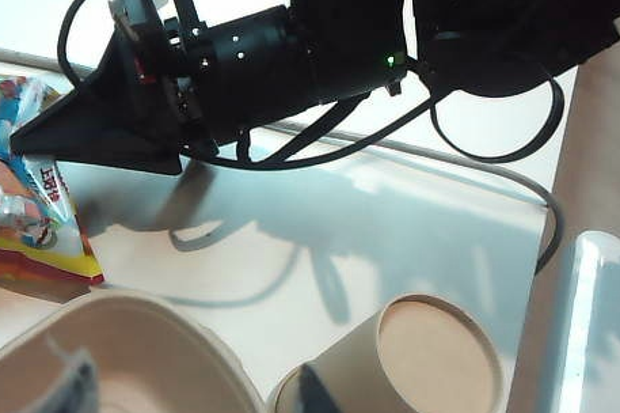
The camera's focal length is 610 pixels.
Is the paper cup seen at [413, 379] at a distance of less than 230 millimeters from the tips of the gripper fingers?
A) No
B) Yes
B
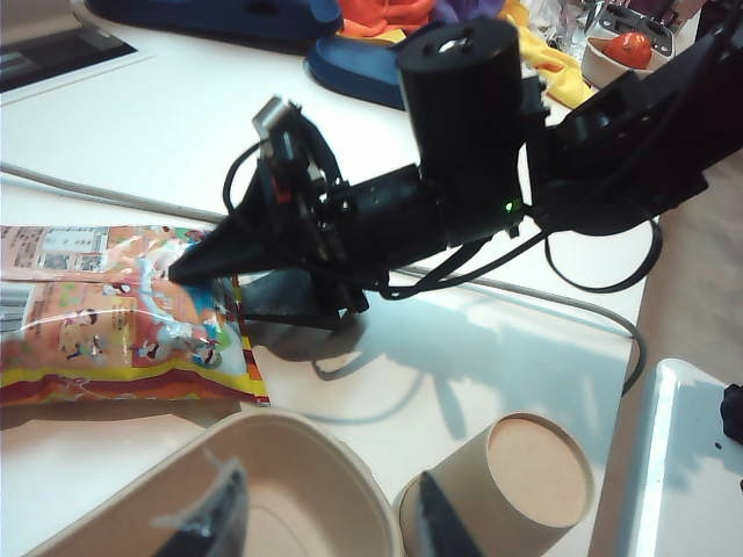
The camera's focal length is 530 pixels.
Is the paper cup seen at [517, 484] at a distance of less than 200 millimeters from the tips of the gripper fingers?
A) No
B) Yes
B
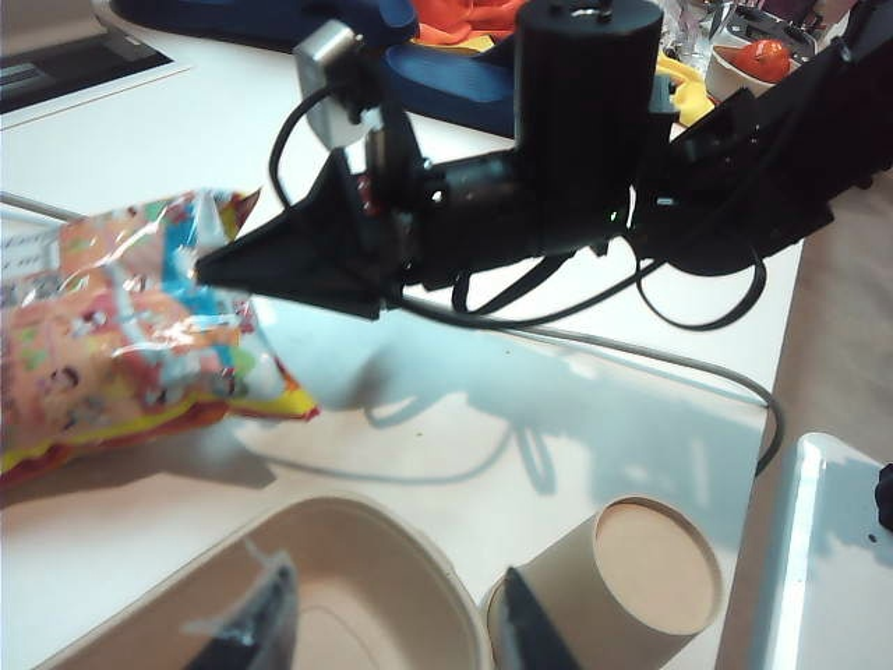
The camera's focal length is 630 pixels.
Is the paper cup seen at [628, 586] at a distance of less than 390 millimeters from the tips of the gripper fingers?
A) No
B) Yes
B
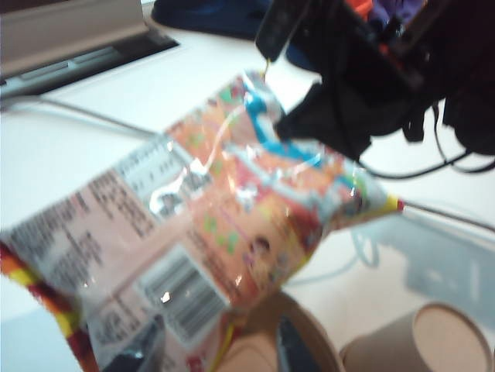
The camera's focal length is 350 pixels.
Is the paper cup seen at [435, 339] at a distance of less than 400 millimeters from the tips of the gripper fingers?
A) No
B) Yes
B
